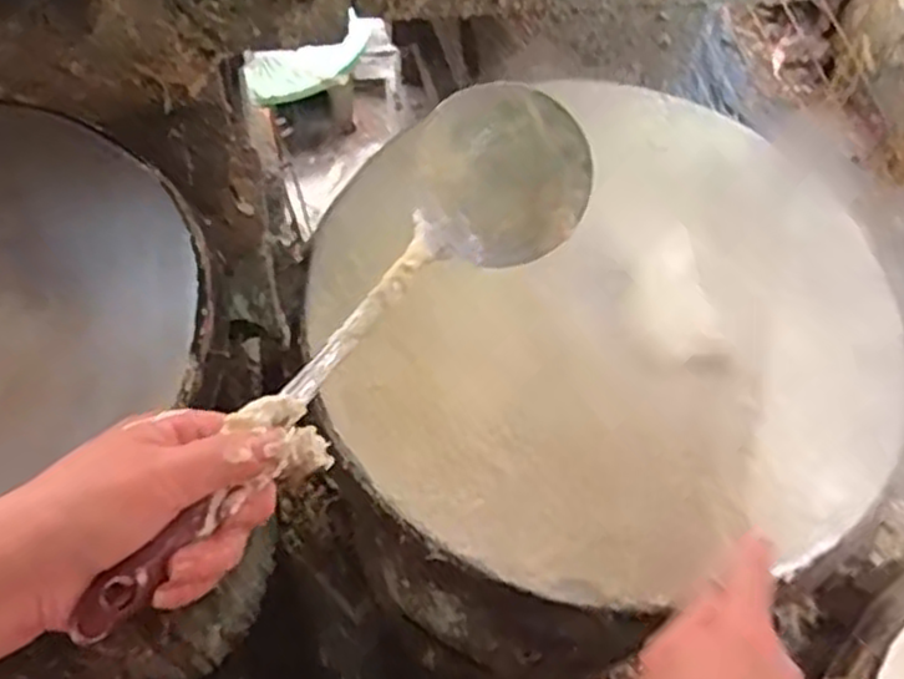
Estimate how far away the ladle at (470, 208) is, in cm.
41.4
